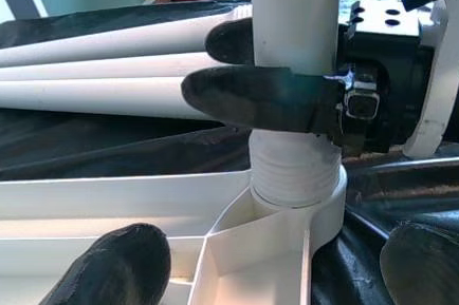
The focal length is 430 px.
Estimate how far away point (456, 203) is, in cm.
28.4
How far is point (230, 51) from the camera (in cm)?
23.2
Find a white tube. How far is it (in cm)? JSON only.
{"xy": [155, 97], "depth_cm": 39.1}
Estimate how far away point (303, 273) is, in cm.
22.0
